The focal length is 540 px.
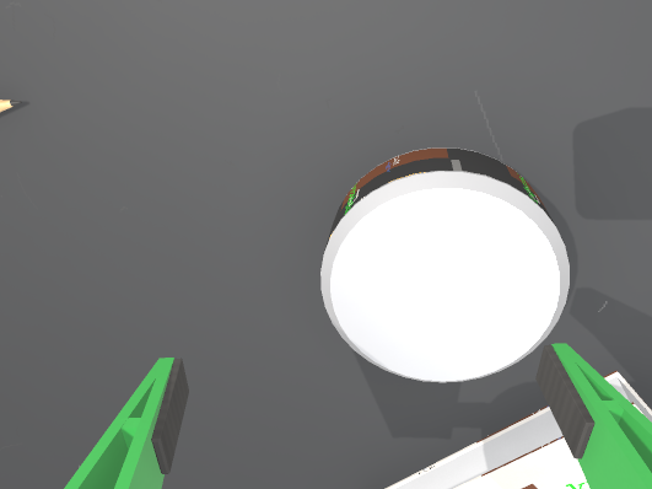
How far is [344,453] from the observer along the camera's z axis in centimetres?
27.6

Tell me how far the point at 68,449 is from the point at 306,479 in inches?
5.36

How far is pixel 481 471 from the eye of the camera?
0.812 feet

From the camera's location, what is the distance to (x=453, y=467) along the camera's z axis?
0.860 ft

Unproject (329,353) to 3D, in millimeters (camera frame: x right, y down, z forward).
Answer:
(2, 50, 249)

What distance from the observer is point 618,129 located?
0.189 meters

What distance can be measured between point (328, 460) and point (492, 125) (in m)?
0.185

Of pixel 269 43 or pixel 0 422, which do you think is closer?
pixel 269 43

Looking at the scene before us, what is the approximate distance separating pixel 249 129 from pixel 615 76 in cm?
12.8

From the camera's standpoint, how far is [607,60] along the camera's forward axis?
0.180 metres

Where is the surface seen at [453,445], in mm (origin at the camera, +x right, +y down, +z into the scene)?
(62, 97, 264)

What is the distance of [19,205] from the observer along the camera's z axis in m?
0.237

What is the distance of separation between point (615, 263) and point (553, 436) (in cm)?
7.9

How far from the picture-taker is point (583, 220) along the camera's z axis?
205 millimetres

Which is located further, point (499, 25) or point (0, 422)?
point (0, 422)

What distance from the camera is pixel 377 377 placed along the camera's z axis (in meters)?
0.252

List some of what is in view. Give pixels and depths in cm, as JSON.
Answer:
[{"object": "can", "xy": [443, 267], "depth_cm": 18.3}]
